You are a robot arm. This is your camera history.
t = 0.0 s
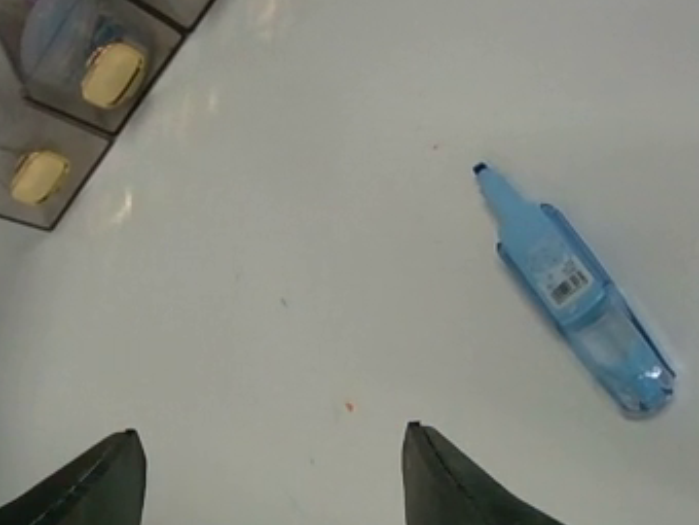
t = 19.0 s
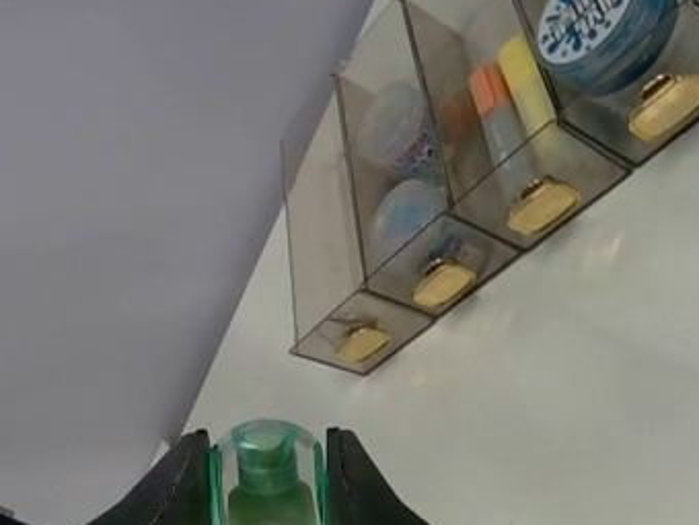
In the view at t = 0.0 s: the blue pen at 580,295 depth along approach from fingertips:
0.112 meters
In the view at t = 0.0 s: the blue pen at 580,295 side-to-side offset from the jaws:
Right: 0.103 meters
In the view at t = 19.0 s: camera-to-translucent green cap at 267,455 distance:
0.137 meters
